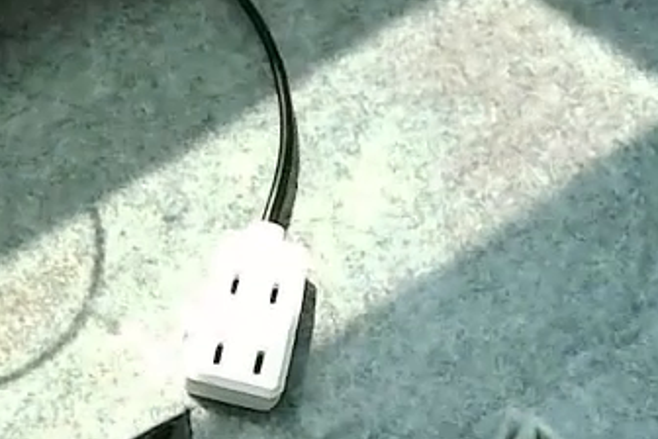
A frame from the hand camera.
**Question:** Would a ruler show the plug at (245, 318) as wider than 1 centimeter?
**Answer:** yes

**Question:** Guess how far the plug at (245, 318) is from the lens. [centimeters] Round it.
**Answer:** 26 centimeters

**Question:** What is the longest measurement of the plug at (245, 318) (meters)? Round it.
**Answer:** 0.06 meters

